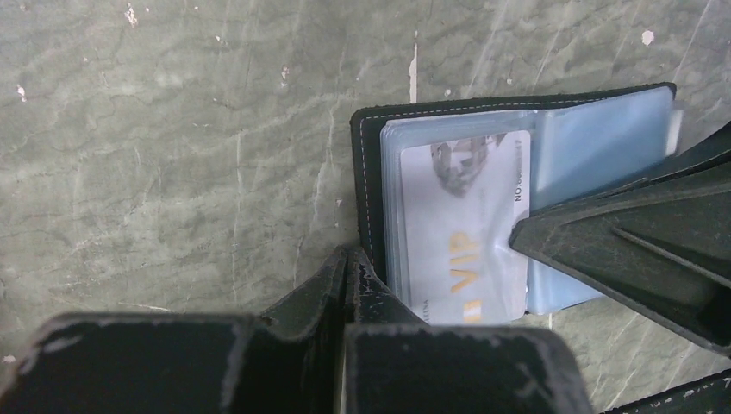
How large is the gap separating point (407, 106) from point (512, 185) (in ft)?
0.174

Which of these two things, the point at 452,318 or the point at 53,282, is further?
the point at 452,318

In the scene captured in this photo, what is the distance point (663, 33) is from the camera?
171 mm

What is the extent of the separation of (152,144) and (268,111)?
0.129 feet

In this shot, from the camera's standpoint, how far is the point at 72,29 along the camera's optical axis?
10.7cm

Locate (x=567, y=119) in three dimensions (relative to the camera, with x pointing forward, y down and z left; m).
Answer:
(0.149, -0.036, -0.082)

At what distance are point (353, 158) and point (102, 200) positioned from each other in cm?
8.6

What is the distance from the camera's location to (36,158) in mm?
113

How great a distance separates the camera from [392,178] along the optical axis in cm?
13.7

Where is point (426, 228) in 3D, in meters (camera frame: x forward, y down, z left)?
(0.144, 0.007, -0.024)

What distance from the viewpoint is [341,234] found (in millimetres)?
150

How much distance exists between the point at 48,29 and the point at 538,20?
0.555 feet

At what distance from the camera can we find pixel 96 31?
10.9 cm

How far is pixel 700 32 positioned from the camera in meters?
0.178

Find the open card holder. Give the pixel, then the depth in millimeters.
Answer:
(369, 172), 140 millimeters

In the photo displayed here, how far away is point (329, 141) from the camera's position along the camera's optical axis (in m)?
0.138

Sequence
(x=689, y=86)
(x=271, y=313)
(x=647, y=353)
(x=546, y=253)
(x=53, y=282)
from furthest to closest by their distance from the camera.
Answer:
(x=647, y=353) > (x=689, y=86) > (x=546, y=253) > (x=53, y=282) > (x=271, y=313)

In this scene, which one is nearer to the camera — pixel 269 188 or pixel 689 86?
pixel 269 188
